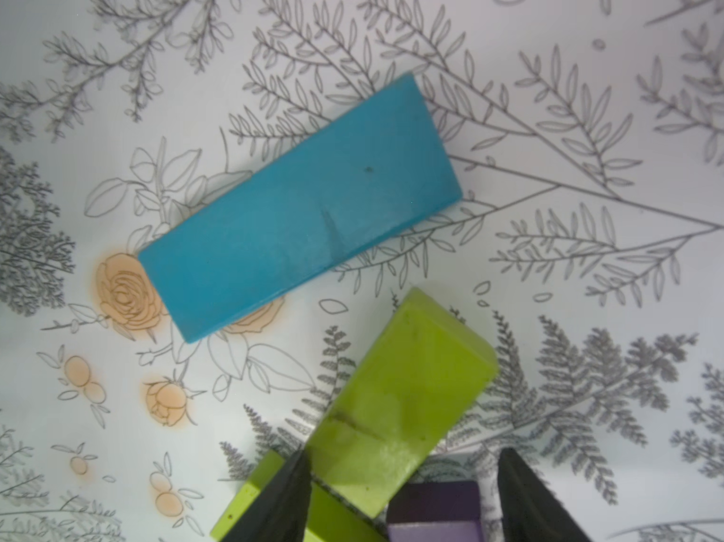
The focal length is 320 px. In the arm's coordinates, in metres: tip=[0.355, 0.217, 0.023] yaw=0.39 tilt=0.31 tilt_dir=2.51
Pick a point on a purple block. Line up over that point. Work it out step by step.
Purple block: at (434, 511)
Spot straight below the gripper: (401, 467)
Offset right in the picture ≈ 0.010 m
Offset up in the picture ≈ -0.014 m
Picture right, in the arm's axes = (cos(yaw), sin(yaw)) = (cos(0.39), sin(0.39)) = (0.925, 0.380)
Picture up, in the arm's axes = (-sin(yaw), cos(yaw)) = (-0.380, 0.925)
Move = offset right * picture right + offset up * picture up = 0.010 * (0.925, 0.380) + (-0.014) * (-0.380, 0.925) = (0.015, -0.009) m
New position = tip + move = (0.355, 0.217) + (0.015, -0.009) = (0.370, 0.208) m
Length of the move = sqrt(0.015^2 + (-0.009)^2) = 0.017 m
Already lined up (within 0.02 m)? 0.017 < 0.02, so yes
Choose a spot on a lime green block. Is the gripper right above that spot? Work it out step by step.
Lime green block: at (428, 367)
Spot straight below the gripper: (401, 467)
Offset right in the picture ≈ 0.008 m
Offset up in the picture ≈ 0.031 m
Picture right, in the arm's axes = (cos(yaw), sin(yaw)) = (cos(0.39), sin(0.39)) = (0.925, 0.380)
Picture up, in the arm's axes = (-sin(yaw), cos(yaw)) = (-0.380, 0.925)
Move = offset right * picture right + offset up * picture up = 0.008 * (0.925, 0.380) + 0.031 * (-0.380, 0.925) = (-0.004, 0.032) m
New position = tip + move = (0.355, 0.217) + (-0.004, 0.032) = (0.351, 0.249) m
Length of the move = sqrt((-0.004)^2 + 0.032^2) = 0.032 m
Lined up (within 0.02 m)? 0.032 >= 0.02, so no
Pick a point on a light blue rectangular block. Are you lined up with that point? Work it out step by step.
Light blue rectangular block: at (365, 178)
Spot straight below the gripper: (401, 467)
Offset right in the picture ≈ -0.008 m
Offset up in the picture ≈ 0.077 m
Picture right, in the arm's axes = (cos(yaw), sin(yaw)) = (cos(0.39), sin(0.39)) = (0.925, 0.380)
Picture up, in the arm's axes = (-sin(yaw), cos(yaw)) = (-0.380, 0.925)
Move = offset right * picture right + offset up * picture up = -0.008 * (0.925, 0.380) + 0.077 * (-0.380, 0.925) = (-0.037, 0.068) m
New position = tip + move = (0.355, 0.217) + (-0.037, 0.068) = (0.318, 0.285) m
Length of the move = sqrt((-0.037)^2 + 0.068^2) = 0.077 m
Lined up (within 0.02 m)? 0.077 >= 0.02, so no
